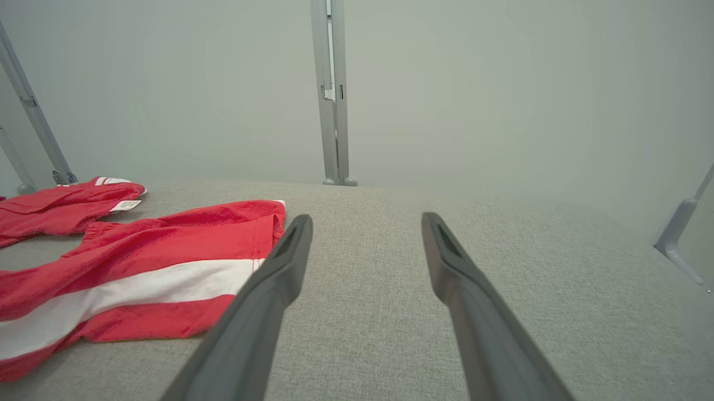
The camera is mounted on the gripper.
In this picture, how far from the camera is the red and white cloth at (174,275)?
23.9 cm
